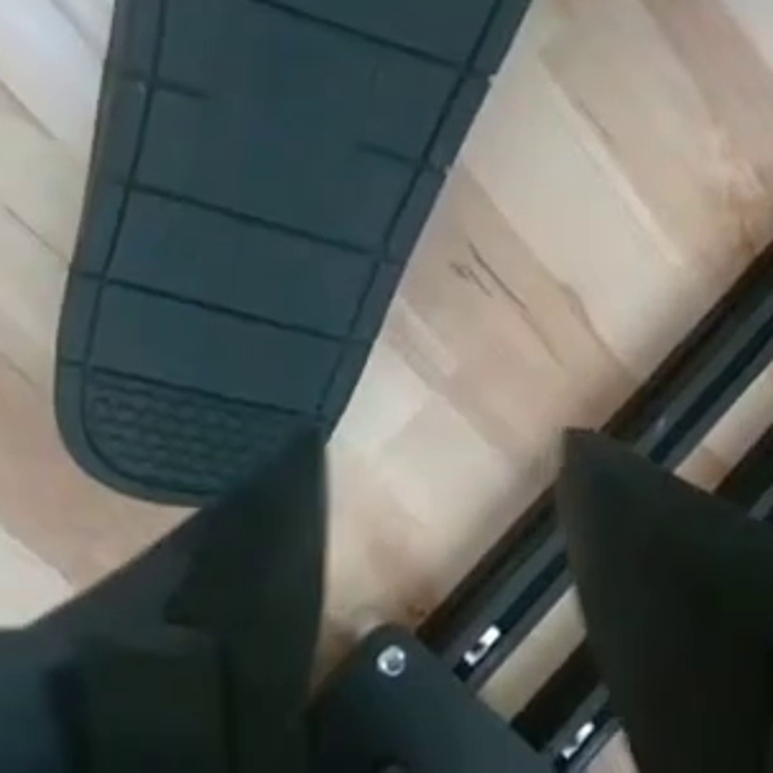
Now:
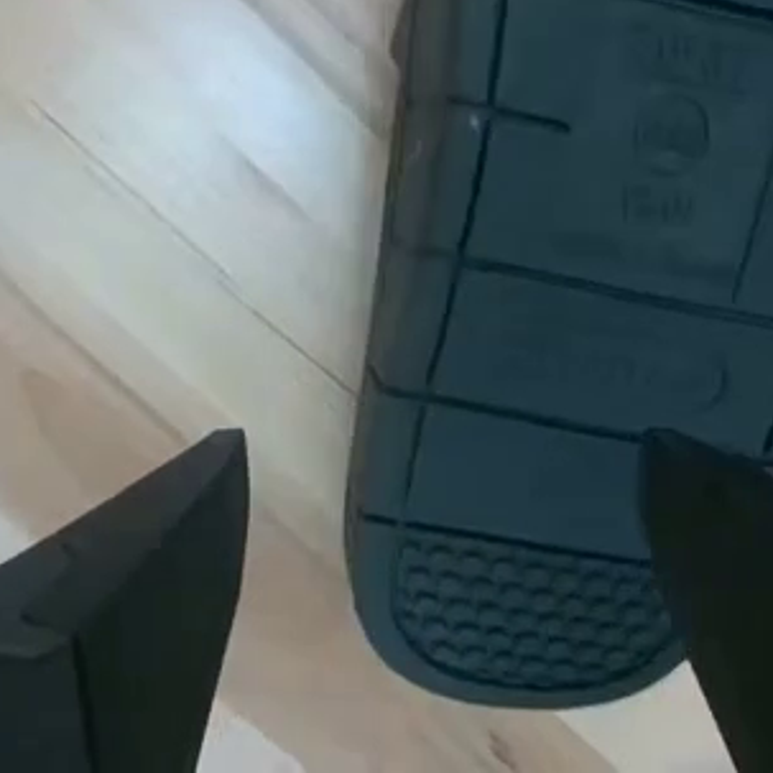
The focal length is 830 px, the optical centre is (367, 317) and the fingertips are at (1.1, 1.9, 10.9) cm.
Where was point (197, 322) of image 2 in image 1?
out of view
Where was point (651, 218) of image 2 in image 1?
[269, 167]
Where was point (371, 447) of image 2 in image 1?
[64, 309]
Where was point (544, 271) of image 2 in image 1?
[191, 197]
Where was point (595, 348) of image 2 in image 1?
[227, 254]
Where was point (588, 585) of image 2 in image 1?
[226, 420]
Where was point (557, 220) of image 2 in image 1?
[200, 162]
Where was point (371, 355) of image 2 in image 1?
[77, 244]
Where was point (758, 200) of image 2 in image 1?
[346, 161]
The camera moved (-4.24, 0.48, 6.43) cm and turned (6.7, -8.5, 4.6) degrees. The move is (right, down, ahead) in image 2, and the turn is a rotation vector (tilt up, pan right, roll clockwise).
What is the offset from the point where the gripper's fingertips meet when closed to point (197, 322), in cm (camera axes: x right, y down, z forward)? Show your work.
Match in image 1: out of view, so can't triangulate
Depth ≈ 17.4 cm
Right of the camera = (x − centre x) × depth / focal length = (197 − 367) × 17.4 / 830 = -3.6 cm
Down from the camera = (y − centre y) × depth / focal length = (322 − 317) × 17.4 / 830 = 0.1 cm
Offset = (right, down, depth) − fingertips = (-3.6, 0.1, 17.4) − (1.1, 1.9, 10.9) = (-4.7, -1.8, 6.5) cm
Between the fingers? no
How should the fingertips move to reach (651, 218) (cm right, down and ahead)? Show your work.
Match in image 1: (269, 167)
Lens distortion: small
Corrected for the turn = (269, 167) rotated by (-6.7, 8.5, -4.6) degrees = (385, 270)
Shift in x = 385 − 651 = -266 px
Pixels from centre = 385 − 367 = 18 px
Depth = (focal length × move right − pixels from centre × move ahead) / shift = (830 × (-4.24) − 18 × 6.43) / (-266) = (-3519.2 − 115.74) / (-266) = -3634.94 / (-266) = 13.7 cm
Right of the camera = (x − centre x) × depth / focal length = (651 − 367) × 13.7 / 830 = 4.7 cm
Down from the camera = (y − centre y) × depth / focal length = (218 − 317) × 13.7 / 830 = -1.6 cm
Offset = (right, down, depth) − fingertips = (4.7, -1.6, 13.7) − (1.1, 1.9, 10.9) = (3.6, -3.5, 2.8) cm
Between the fingers? no
